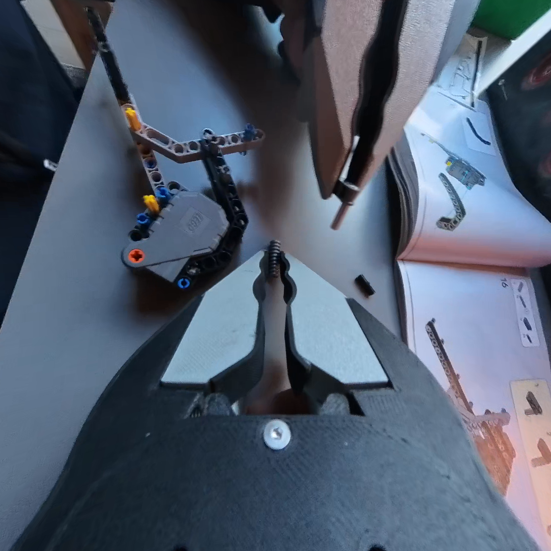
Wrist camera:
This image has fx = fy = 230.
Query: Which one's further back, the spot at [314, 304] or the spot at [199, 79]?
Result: the spot at [199, 79]
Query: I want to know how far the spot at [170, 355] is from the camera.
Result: about 2.8 inches
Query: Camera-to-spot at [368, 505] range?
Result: about 1.6 inches
